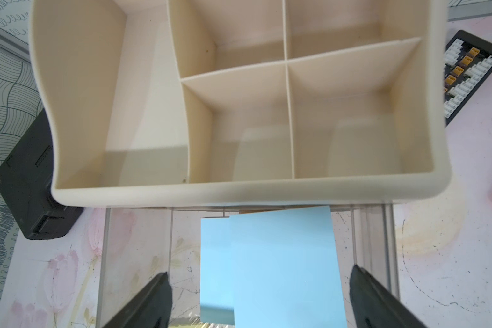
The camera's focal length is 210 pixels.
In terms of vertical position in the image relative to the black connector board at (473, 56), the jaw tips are further down.
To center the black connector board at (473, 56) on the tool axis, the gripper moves 30.5 cm right and 7.8 cm up.
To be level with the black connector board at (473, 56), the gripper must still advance 27.8 cm.
